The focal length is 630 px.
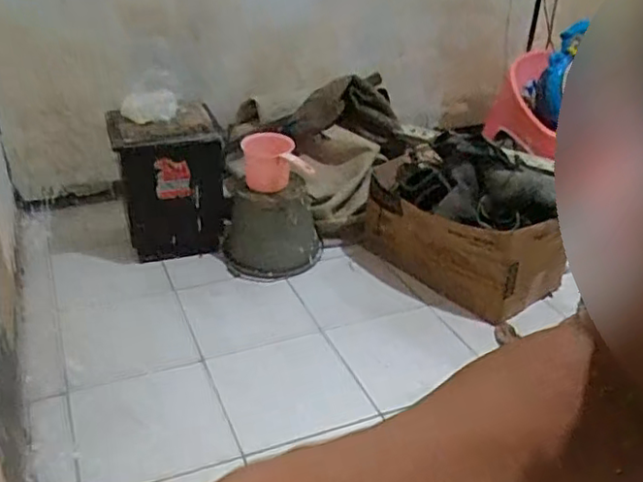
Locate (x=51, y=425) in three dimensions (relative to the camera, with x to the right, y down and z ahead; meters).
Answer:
(-0.504, 0.345, 1.148)

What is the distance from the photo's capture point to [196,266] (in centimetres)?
160.9

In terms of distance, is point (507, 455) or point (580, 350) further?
point (580, 350)

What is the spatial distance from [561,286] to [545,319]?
0.305 ft

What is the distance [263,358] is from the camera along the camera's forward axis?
4.578ft

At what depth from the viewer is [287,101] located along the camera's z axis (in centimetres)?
228.0

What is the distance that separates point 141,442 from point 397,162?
0.972 metres

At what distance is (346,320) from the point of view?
1.514 m

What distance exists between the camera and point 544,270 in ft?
5.227

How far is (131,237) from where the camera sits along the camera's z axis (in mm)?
1712

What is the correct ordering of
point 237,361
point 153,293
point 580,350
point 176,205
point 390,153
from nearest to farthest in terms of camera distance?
point 580,350 < point 237,361 < point 153,293 < point 176,205 < point 390,153

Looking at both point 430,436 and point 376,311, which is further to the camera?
point 376,311

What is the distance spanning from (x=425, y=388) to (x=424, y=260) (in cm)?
30.8

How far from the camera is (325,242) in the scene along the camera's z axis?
1753 millimetres

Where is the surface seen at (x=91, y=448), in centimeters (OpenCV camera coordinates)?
(-43.6, 39.3, 116.7)

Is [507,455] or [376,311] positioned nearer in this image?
[507,455]

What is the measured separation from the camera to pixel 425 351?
1.486 metres

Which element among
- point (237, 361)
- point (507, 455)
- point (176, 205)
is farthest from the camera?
point (176, 205)

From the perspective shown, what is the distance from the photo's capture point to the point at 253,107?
6.851ft

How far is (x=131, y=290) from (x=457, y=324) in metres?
0.791

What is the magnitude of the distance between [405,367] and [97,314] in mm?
721

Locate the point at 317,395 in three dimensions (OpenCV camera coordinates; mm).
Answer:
(-9, 342, 1397)

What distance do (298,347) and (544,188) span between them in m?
0.709
